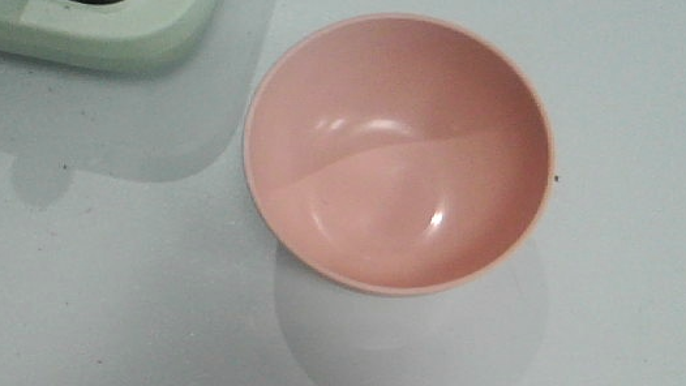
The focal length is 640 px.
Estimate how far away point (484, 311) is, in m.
0.310
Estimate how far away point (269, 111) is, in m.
0.294
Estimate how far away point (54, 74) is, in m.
0.351
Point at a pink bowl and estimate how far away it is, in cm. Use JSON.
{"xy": [399, 166], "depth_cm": 31.7}
